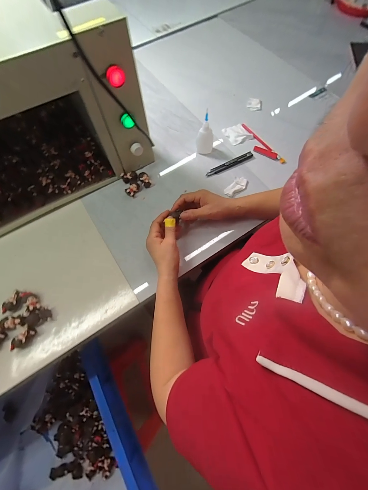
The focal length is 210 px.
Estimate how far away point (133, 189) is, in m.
0.50
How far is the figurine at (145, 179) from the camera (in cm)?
52.3
